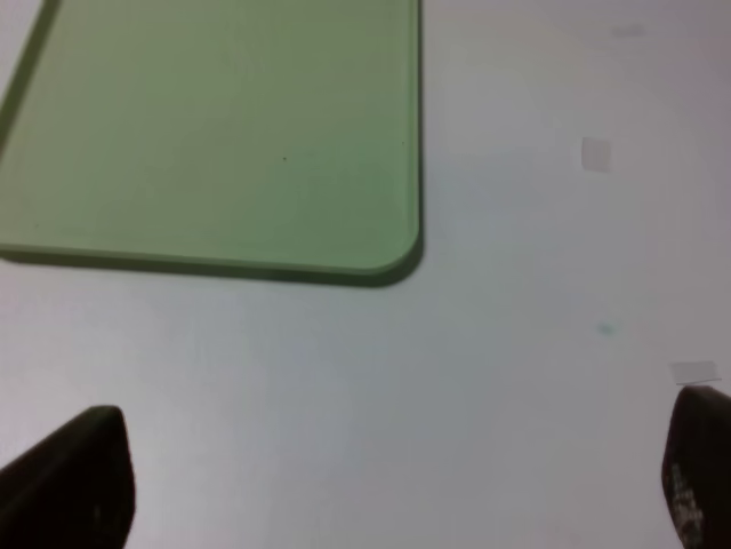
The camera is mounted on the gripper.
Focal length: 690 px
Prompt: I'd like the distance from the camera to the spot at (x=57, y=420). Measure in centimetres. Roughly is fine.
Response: 35 centimetres.

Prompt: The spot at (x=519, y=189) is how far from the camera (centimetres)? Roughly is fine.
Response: 45 centimetres.

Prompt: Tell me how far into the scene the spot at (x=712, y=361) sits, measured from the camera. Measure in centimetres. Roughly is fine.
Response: 40 centimetres.

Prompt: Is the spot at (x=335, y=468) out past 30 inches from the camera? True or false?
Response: False.

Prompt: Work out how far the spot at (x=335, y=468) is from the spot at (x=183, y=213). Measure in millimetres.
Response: 179 millimetres.

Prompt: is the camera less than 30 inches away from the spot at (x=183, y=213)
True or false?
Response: True.

